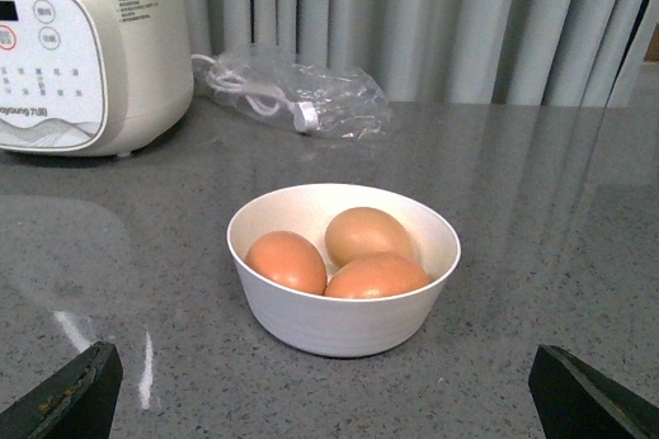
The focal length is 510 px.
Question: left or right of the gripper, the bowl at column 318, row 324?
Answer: right

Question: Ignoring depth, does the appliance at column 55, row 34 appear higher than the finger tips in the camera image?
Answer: yes

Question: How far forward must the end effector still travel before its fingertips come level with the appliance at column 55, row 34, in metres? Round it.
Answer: around 0.34 metres

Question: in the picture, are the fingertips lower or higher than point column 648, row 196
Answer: lower

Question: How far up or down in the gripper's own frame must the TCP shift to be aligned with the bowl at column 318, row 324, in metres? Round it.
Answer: down 0.08 metres

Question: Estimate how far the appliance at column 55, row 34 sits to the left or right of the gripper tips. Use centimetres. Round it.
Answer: left 18 centimetres

